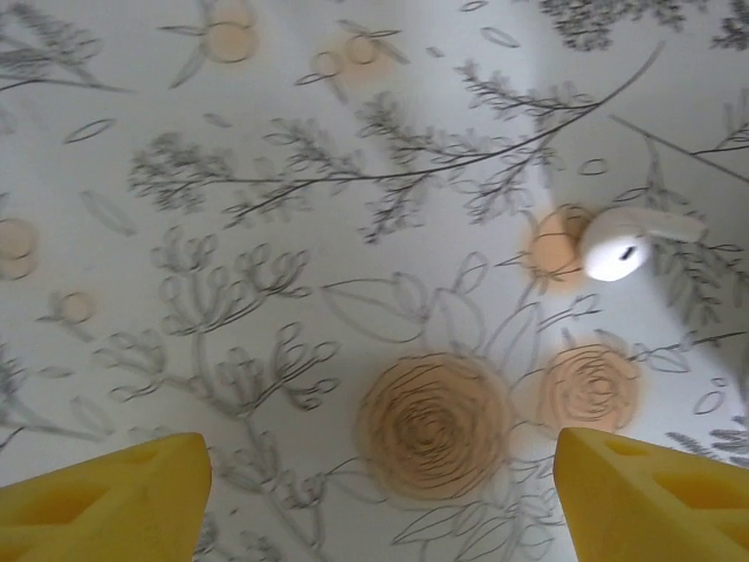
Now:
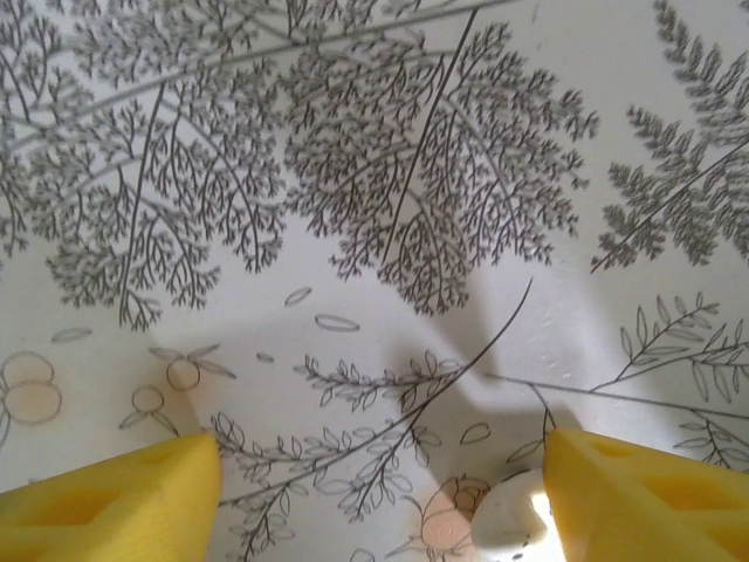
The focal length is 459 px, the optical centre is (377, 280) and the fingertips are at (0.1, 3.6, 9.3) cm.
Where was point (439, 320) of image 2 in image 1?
[583, 57]
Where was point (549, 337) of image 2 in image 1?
[668, 97]
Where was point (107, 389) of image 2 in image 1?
[295, 46]
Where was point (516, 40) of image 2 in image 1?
out of view
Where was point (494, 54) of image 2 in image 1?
out of view
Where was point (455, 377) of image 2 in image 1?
[586, 111]
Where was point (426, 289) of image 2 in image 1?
[577, 28]
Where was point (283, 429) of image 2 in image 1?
[435, 121]
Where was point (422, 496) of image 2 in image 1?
[538, 214]
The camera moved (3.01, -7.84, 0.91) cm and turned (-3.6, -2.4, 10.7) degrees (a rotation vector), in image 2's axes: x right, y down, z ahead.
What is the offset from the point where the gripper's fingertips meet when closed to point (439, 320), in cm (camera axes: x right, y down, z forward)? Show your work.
Match in image 1: (583, 57)
Lens distortion: small
With the camera's turn undone = (583, 57) rotated by (3.6, 2.4, -10.7) degrees = (564, -23)
Parallax in y = -23 − 320 = -343 px
Pixels from centre = -23 − 280 = -303 px
Depth = (focal length × move down − pixels from centre × move ahead) ÷ parallax = (459 × (-7.84) − (-303) × 0.91) ÷ (-343) = (-3598.56 − (-275.73)) ÷ (-343) = -3322.83 ÷ (-343) = 9.7 cm
Right of the camera = (x − centre x) × depth ÷ focal length = (439 − 377) × 9.7 ÷ 459 = 1.3 cm
Down from the camera = (y − centre y) × depth ÷ focal length = (320 − 280) × 9.7 ÷ 459 = 0.8 cm
From the fingertips = (right, down, depth) − fingertips = (1.3, 0.8, 9.7) − (0.1, 3.6, 9.3) = (1.2, -2.8, 0.4) cm
Between the fingers? no
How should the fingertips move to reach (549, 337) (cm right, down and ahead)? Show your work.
Match in image 1: (668, 97)
Lens distortion: small
With the camera's turn undone = (668, 97) rotated by (3.6, 2.4, -10.7) degrees = (661, 1)
Parallax in y = 1 − 337 = -336 px
Pixels from centre = 1 − 280 = -279 px
Depth = (focal length × move down − pixels from centre × move ahead) ÷ parallax = (459 × (-7.84) − (-279) × 0.91) ÷ (-336) = (-3598.56 − (-253.89)) ÷ (-336) = -3344.67 ÷ (-336) = 10.0 cm
Right of the camera = (x − centre x) × depth ÷ focal length = (549 − 377) × 10.0 ÷ 459 = 3.7 cm
Down from the camera = (y − centre y) × depth ÷ focal length = (337 − 280) × 10.0 ÷ 459 = 1.2 cm
From the fingertips = (right, down, depth) − fingertips = (3.7, 1.2, 10.0) − (0.1, 3.6, 9.3) = (3.6, -2.4, 0.7) cm
Between the fingers? no
